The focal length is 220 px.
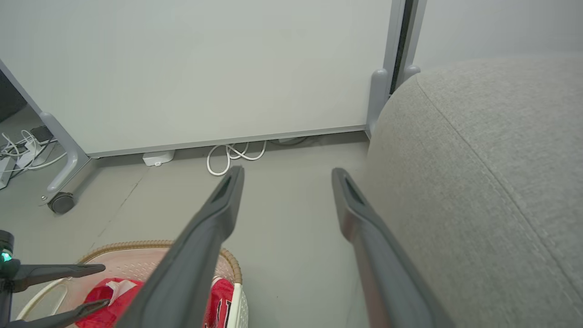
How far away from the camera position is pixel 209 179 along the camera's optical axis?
69.1 cm

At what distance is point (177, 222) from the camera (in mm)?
579

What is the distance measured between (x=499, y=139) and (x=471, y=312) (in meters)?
0.131

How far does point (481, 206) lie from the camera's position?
0.506 ft

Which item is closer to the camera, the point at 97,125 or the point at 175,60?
the point at 175,60

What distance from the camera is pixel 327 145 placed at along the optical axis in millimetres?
743

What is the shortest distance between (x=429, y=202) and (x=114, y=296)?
45.5 centimetres

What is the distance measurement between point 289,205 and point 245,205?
120 millimetres

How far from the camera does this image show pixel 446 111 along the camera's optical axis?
22.5 cm

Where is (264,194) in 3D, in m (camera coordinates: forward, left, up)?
(0.620, 0.072, -0.089)

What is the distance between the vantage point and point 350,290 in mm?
415

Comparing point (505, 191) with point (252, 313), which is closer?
point (505, 191)

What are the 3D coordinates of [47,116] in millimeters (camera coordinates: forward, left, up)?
(629, 724, 137)

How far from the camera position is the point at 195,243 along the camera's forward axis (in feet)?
0.224

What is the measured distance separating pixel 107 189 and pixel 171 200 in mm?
262

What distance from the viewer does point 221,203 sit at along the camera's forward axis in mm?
82

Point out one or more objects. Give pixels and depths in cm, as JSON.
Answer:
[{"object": "seat", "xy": [491, 181], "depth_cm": 15.6}, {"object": "basket", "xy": [137, 255], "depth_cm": 36.7}]

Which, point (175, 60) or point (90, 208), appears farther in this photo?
point (90, 208)
